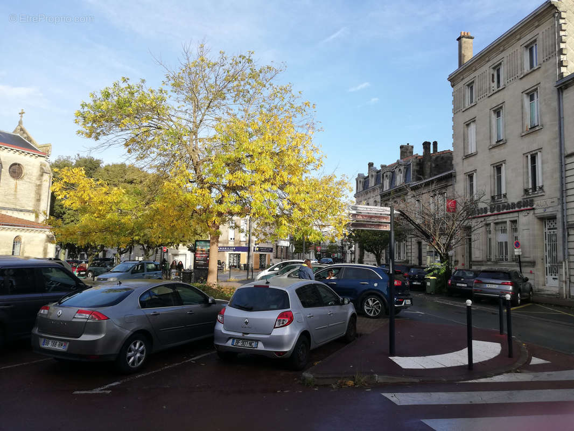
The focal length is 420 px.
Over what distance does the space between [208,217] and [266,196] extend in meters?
2.63

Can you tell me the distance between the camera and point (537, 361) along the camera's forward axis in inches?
315

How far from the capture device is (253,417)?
490 centimetres

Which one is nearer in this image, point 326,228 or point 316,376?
point 316,376

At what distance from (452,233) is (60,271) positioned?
73.2 ft

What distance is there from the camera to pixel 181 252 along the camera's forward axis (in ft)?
165

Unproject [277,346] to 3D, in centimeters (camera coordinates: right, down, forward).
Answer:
(-15, 209, 667)

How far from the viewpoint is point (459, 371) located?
6887mm

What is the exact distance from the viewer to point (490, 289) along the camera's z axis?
18312 mm

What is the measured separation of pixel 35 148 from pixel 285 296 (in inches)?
2051

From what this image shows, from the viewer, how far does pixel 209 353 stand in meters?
8.20

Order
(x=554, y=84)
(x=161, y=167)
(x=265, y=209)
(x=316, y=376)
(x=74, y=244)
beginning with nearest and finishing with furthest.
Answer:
1. (x=316, y=376)
2. (x=265, y=209)
3. (x=161, y=167)
4. (x=554, y=84)
5. (x=74, y=244)

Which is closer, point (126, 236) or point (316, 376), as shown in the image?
point (316, 376)

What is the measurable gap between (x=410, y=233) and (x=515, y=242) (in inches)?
311

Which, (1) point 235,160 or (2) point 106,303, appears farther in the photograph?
(1) point 235,160

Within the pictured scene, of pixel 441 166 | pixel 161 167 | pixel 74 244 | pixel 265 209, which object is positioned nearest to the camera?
pixel 265 209

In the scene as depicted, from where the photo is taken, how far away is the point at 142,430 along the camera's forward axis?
448 cm

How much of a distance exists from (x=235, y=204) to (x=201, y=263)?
842cm

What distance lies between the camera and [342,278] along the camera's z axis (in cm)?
1348

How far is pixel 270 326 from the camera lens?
6.79m

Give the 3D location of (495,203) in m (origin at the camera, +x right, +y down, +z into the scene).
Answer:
(13.35, -0.78, 26.75)

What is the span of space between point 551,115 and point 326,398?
76.3 feet

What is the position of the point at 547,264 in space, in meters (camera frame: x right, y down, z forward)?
(14.32, 2.67, 22.88)
